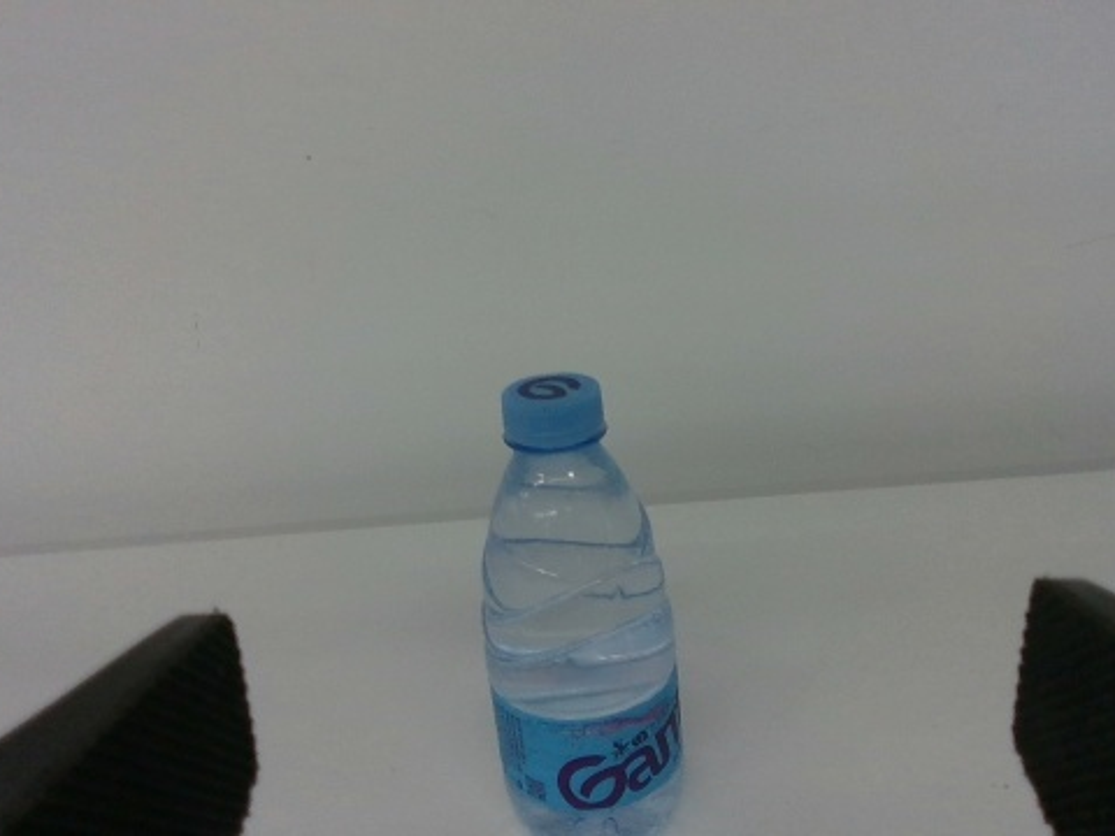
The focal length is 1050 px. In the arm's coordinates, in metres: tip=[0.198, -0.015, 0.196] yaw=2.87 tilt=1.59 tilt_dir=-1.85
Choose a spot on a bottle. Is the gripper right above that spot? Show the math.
Bottle: pixel (579, 614)
Going straight down, the gripper lands: below the picture
Gap right in the picture ≈ -0.015 m
Gap up in the picture ≈ 0.181 m
Picture right, in the arm's axes = (cos(yaw), sin(yaw)) = (cos(2.87), sin(2.87)) = (-0.963, 0.268)
Picture up, in the arm's axes = (-sin(yaw), cos(yaw)) = (-0.268, -0.963)
Move = gap right × picture right + gap up × picture up = -0.015 × (-0.963, 0.268) + 0.181 × (-0.268, -0.963) = (-0.034, -0.178) m
Goal = tip + move = (0.198, -0.015) + (-0.034, -0.178) = (0.164, -0.193) m
Length of the move = √((-0.034)² + (-0.178)²) = 0.181 m
Lined up (within 0.02 m)? 0.181 ≥ 0.02, so no
